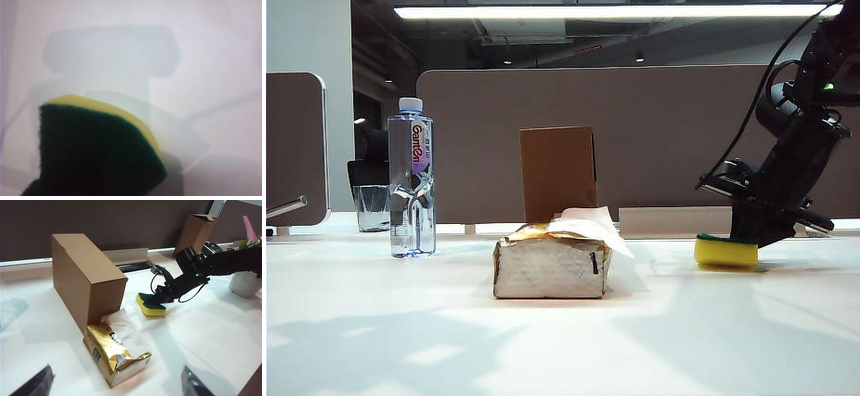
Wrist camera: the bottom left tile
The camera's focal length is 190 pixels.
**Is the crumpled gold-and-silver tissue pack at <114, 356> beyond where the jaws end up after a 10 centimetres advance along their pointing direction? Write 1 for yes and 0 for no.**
1

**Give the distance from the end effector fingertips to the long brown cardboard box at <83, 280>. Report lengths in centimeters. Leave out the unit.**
32.3

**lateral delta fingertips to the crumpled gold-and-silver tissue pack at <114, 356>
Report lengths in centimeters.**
left 3.4

